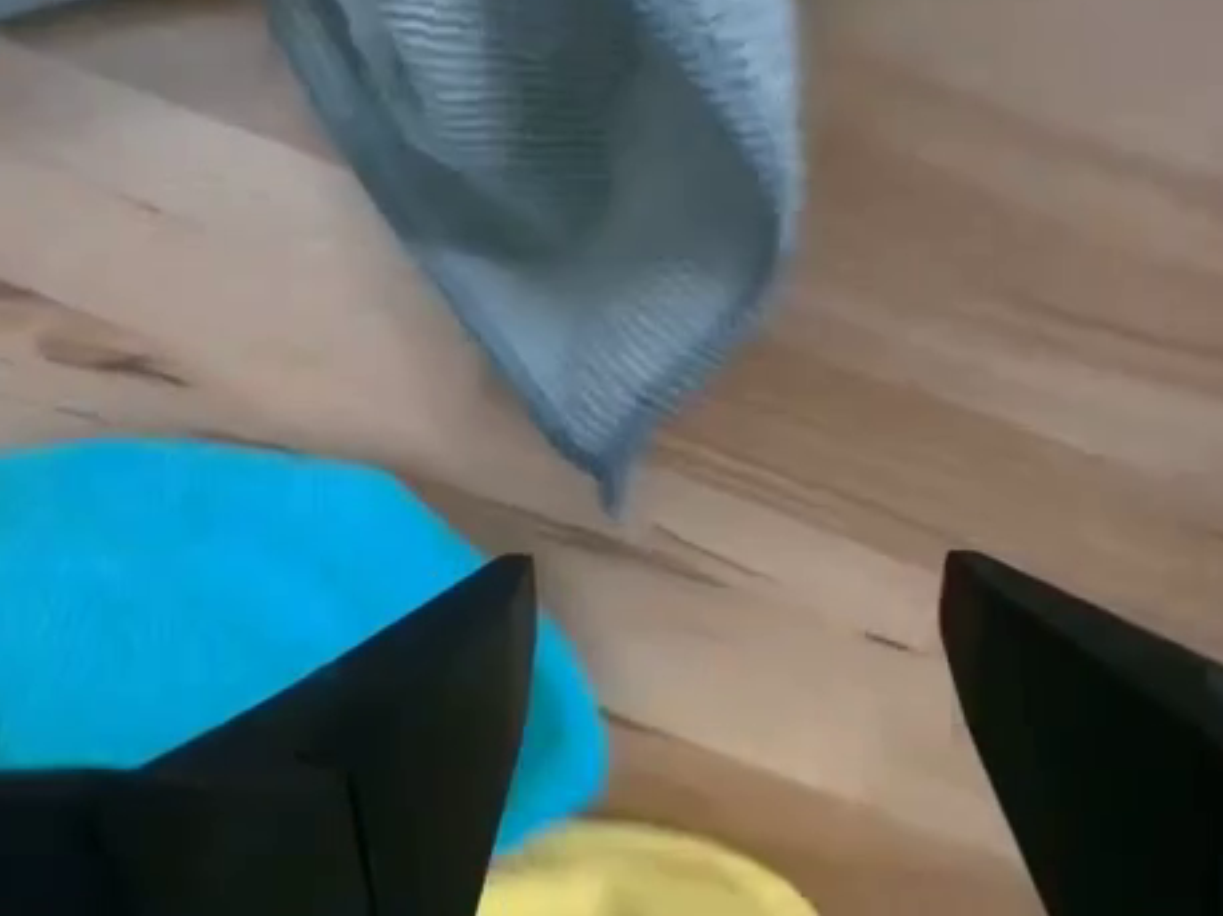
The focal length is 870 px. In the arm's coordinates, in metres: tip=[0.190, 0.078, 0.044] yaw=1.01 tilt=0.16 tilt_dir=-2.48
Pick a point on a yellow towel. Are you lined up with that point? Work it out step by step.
Yellow towel: pixel (607, 869)
Where the gripper would land: (768, 449)
Gap right in the picture ≈ -0.028 m
Gap up in the picture ≈ -0.085 m
Picture right, in the arm's axes = (cos(yaw), sin(yaw)) = (cos(1.01), sin(1.01)) = (0.532, 0.847)
Picture up, in the arm's axes = (-sin(yaw), cos(yaw)) = (-0.847, 0.532)
Move = gap right * picture right + gap up * picture up = -0.028 * (0.532, 0.847) + (-0.085) * (-0.847, 0.532) = (0.057, -0.069) m
Target = tip + move = (0.190, 0.078) + (0.057, -0.069) = (0.247, 0.009) m
Length of the move = sqrt(0.057^2 + (-0.069)^2) = 0.089 m
Lined up (within 0.02 m)? 0.089 >= 0.02, so no
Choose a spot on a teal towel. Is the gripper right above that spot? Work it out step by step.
Teal towel: pixel (73, 596)
Where the gripper would land: (768, 449)
Gap right in the picture ≈ -0.131 m
Gap up in the picture ≈ -0.029 m
Picture right, in the arm's axes = (cos(yaw), sin(yaw)) = (cos(1.01), sin(1.01)) = (0.532, 0.847)
Picture up, in the arm's axes = (-sin(yaw), cos(yaw)) = (-0.847, 0.532)
Move = gap right * picture right + gap up * picture up = -0.131 * (0.532, 0.847) + (-0.029) * (-0.847, 0.532) = (-0.045, -0.126) m
Target = tip + move = (0.190, 0.078) + (-0.045, -0.126) = (0.145, -0.048) m
Length of the move = sqrt((-0.045)^2 + (-0.126)^2) = 0.134 m
Lined up (within 0.02 m)? 0.134 >= 0.02, so no
